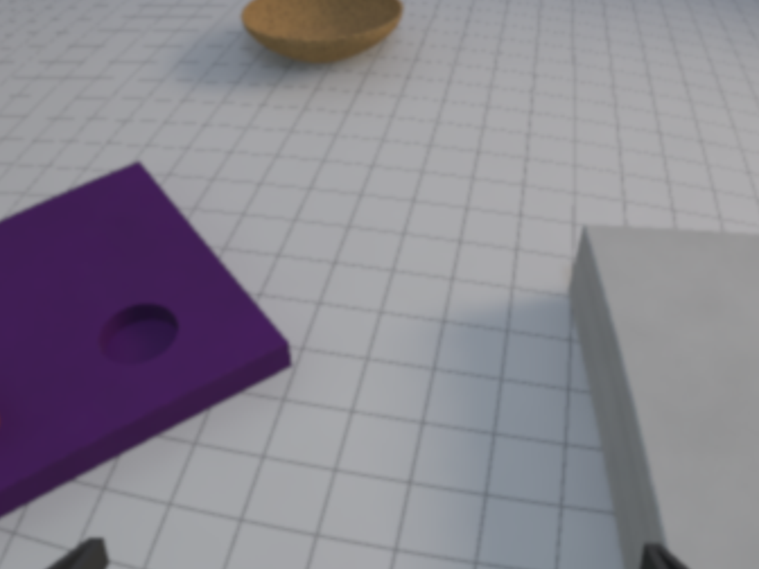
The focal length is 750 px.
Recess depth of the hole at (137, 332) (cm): 1.0
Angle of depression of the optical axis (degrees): 43
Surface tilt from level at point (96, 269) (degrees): 0
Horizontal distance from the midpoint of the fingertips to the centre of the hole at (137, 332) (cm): 17.9
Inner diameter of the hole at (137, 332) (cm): 3.6
